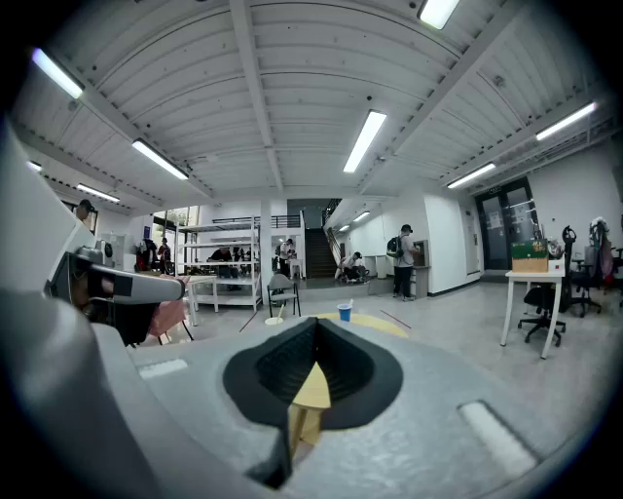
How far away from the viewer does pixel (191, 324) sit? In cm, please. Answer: 200.1 cm, roughly.
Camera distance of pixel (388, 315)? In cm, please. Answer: It's about 236.0 cm away.
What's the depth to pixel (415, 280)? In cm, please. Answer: Somewhere near 297.6 cm.
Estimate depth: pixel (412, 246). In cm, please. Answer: Approximately 293.7 cm.
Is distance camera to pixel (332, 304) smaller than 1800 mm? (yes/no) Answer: no
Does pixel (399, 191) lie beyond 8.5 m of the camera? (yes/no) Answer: no
